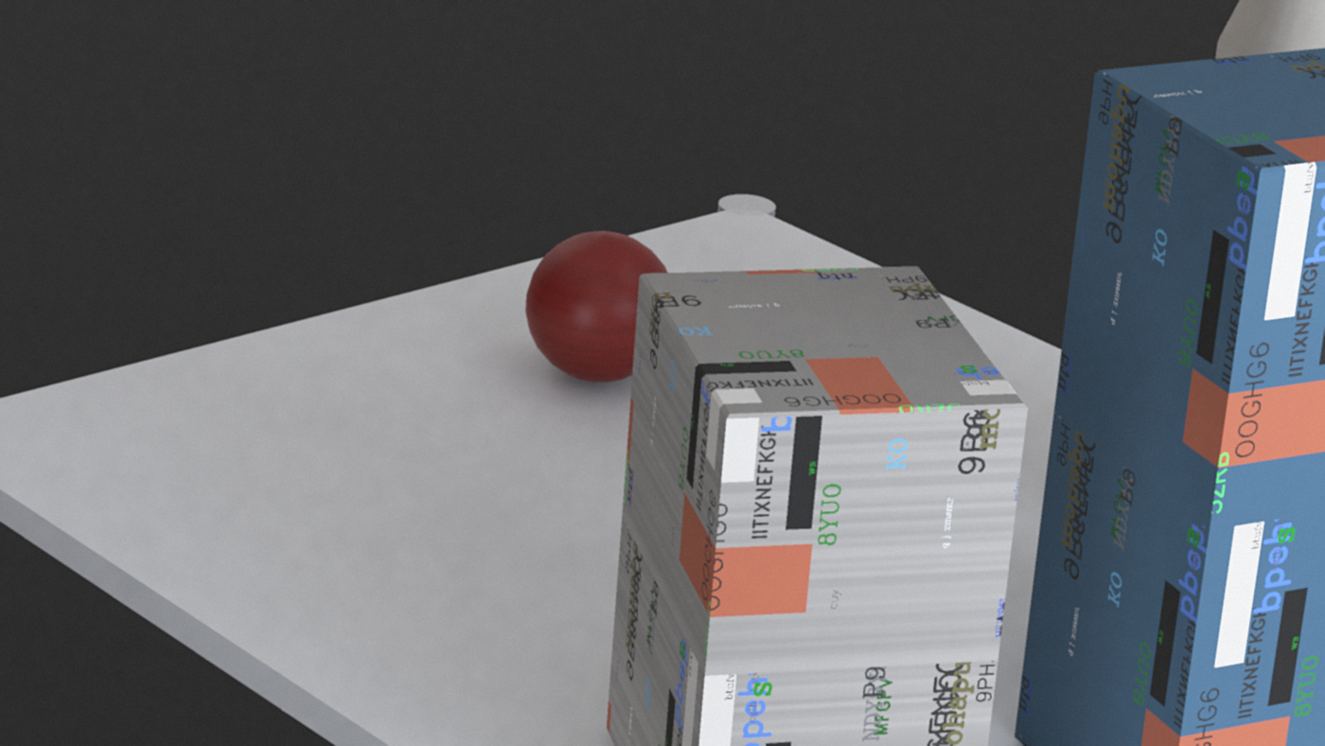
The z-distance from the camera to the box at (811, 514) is 0.81 m.
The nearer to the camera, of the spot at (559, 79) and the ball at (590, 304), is the ball at (590, 304).
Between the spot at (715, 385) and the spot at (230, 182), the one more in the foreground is the spot at (715, 385).
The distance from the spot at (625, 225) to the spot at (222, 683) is 0.77 m.
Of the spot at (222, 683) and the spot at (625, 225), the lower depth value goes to the spot at (222, 683).
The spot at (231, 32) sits 3.18 m from the camera.
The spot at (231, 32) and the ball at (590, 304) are 2.14 m apart.
